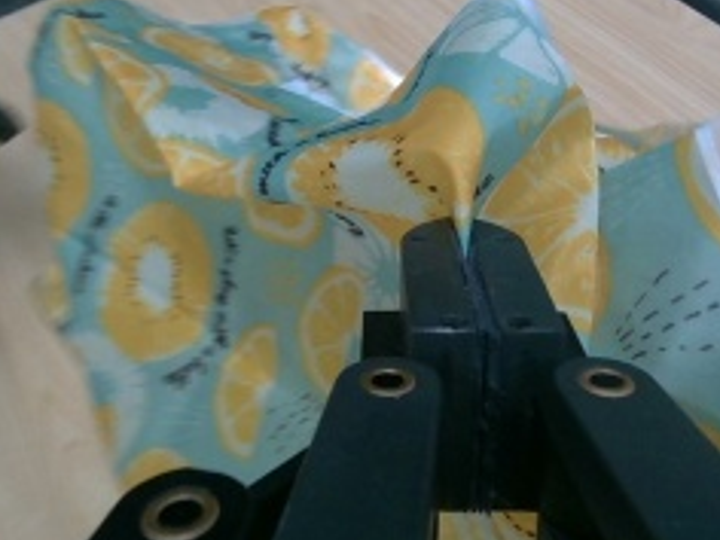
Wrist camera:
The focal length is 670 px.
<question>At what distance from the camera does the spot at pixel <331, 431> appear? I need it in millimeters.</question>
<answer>64 millimeters, roughly.</answer>
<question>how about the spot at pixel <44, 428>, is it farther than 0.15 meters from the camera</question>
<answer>Yep</answer>
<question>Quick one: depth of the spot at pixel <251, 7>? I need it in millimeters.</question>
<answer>I'd estimate 457 millimeters.</answer>
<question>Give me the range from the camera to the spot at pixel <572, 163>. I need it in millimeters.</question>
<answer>Depth: 140 millimeters.</answer>
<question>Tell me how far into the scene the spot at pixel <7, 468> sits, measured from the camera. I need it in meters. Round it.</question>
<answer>I'd estimate 0.31 meters.</answer>
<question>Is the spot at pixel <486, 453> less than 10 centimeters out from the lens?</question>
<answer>Yep</answer>
